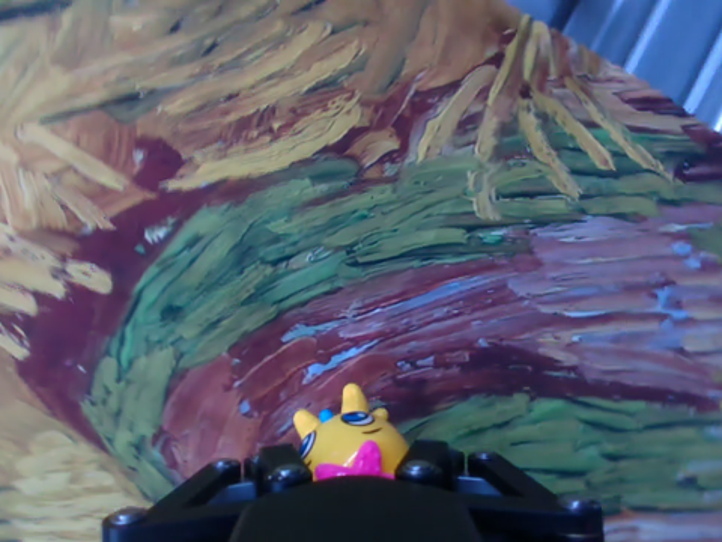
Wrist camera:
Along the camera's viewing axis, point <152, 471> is 34 cm out.
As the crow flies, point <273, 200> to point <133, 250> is 7 cm.
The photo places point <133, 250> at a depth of 34 cm.
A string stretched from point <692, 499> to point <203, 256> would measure 29 cm.
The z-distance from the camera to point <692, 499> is 36 cm.
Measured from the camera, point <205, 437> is 34 cm away.
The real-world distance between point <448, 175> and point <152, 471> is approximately 21 cm.
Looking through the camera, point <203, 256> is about 34 cm away.
